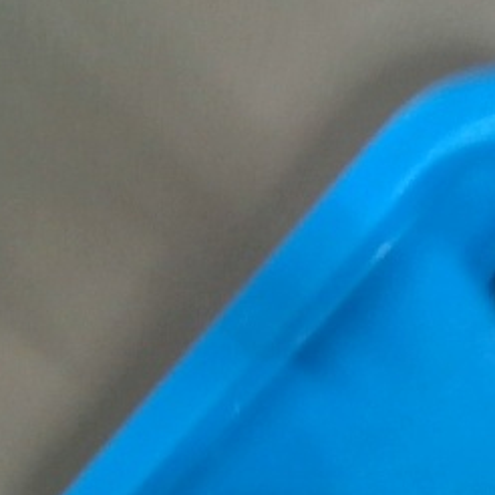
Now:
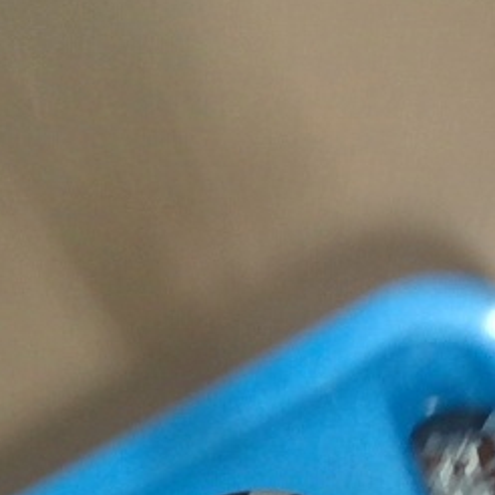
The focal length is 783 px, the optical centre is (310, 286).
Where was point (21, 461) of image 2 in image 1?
[92, 418]
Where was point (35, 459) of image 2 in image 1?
[105, 413]
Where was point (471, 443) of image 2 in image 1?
out of view
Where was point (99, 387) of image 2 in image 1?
[145, 318]
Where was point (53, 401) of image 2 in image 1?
[104, 345]
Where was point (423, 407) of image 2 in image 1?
out of view
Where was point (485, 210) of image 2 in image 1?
out of view
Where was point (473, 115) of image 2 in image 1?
out of view
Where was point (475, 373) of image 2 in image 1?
out of view
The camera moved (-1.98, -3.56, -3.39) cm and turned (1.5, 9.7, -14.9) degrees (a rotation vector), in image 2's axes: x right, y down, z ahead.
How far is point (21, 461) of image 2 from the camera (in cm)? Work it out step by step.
Same point in image 1: (92, 418)
Lens distortion: small
With the camera's turn undone = (92, 418) rotated by (-1.5, -9.7, 14.9) degrees = (-91, 366)
Shift in x = -91 − 21 = -112 px
Pixels from centre = -91 − 310 = -401 px
Depth = (focal length × move right − pixels from centre × move ahead) ÷ shift = (783 × (-1.98) − (-401) × (-3.39)) ÷ (-112) = (-1550.34 − 1359.39) ÷ (-112) = -2909.73 ÷ (-112) = 26.0 cm
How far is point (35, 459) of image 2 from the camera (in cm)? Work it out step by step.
Same point in image 1: (105, 413)
Lens distortion: small
With the camera's turn undone = (105, 413) rotated by (-1.5, -9.7, 14.9) degrees = (-76, 364)
Shift in x = -76 − 35 = -111 px
Pixels from centre = -76 − 310 = -386 px
Depth = (focal length × move right − pixels from centre × move ahead) ÷ shift = (783 × (-1.98) − (-386) × (-3.39)) ÷ (-111) = (-1550.34 − 1308.54) ÷ (-111) = -2858.88 ÷ (-111) = 25.8 cm
